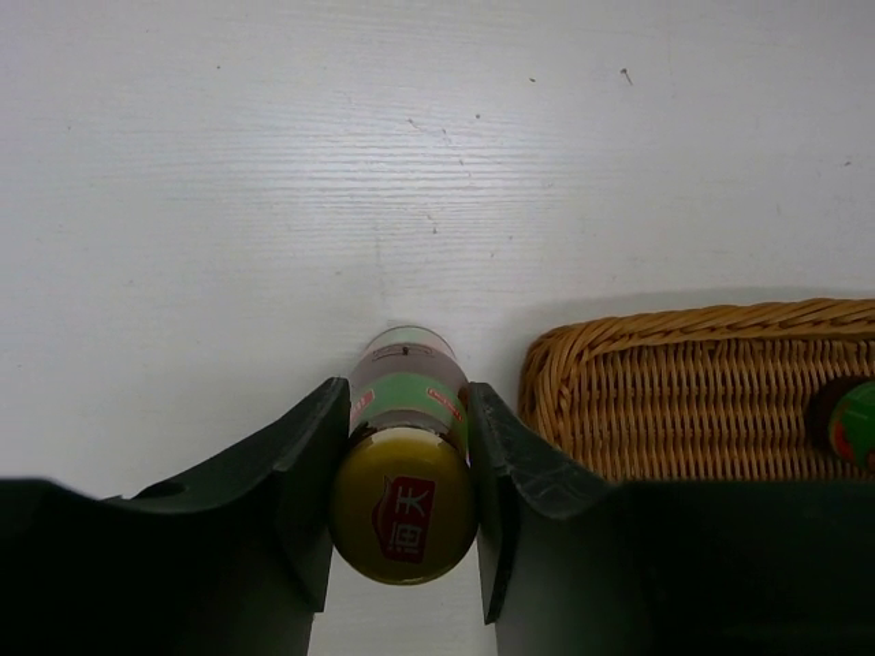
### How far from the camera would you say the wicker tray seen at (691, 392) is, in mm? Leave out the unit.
317

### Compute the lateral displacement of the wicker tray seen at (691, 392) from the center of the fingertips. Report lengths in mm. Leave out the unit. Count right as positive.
161

